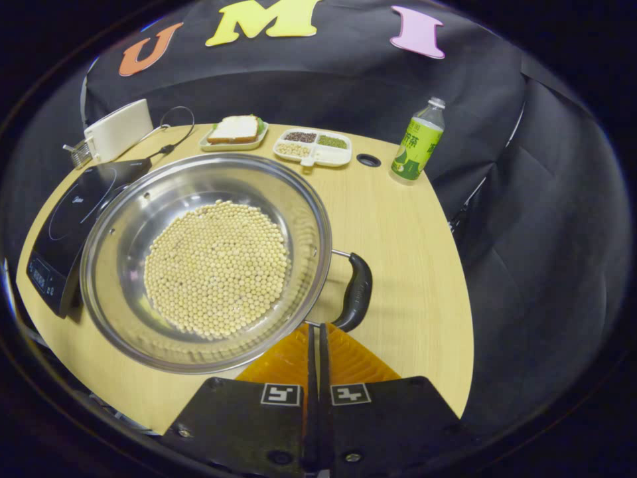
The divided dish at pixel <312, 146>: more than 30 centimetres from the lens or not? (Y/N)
Y
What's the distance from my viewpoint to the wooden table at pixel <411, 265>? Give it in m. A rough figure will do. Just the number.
0.27
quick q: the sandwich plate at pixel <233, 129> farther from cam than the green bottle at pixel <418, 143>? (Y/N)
Y
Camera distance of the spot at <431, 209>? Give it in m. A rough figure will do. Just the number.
0.36
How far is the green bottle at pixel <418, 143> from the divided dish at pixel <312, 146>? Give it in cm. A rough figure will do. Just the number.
22
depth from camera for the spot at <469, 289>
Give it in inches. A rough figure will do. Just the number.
27
